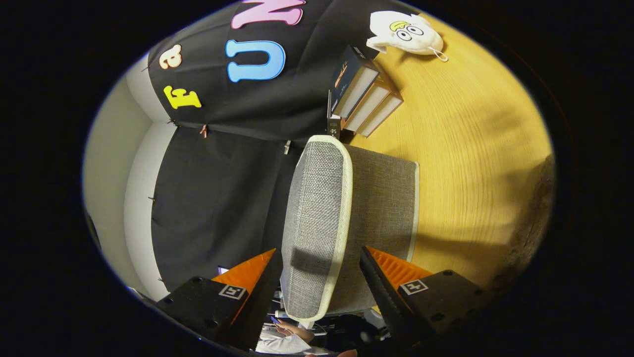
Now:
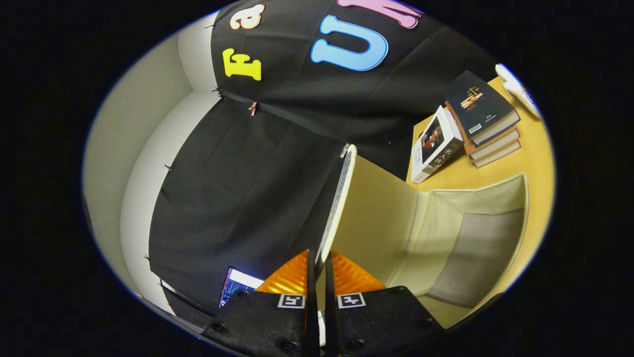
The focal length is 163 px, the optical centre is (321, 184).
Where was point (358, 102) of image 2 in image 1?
[281, 105]
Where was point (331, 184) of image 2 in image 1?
[282, 180]
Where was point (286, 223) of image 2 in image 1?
[254, 222]
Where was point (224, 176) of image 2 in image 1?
[196, 194]
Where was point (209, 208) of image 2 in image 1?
[192, 223]
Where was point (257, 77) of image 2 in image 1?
[198, 105]
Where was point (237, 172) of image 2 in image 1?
[205, 188]
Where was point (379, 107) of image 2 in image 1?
[300, 104]
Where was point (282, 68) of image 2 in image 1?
[213, 93]
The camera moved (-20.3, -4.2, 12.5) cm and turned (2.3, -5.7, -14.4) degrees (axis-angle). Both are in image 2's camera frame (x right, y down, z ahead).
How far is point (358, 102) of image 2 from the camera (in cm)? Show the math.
Match in image 1: (281, 105)
Lens distortion: too large to triangulate
Depth by eye ≈ 72.4 cm
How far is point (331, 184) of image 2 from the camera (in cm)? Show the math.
Match in image 1: (282, 180)
Lens distortion: small
With the camera's turn undone = (282, 180) rotated by (-2.3, 5.7, 14.4) degrees = (300, 179)
Parallax in x = 300 − 331 = -31 px
Pixels from centre = 300 − 321 = -21 px
Depth = (focal length × move right − pixels from centre × move ahead) / parallax = (163 × (-20.3) − (-21) × 12.5) / (-31) = (-3308.9 − (-262.5)) / (-31) = -3046.4 / (-31) = 98.3 cm
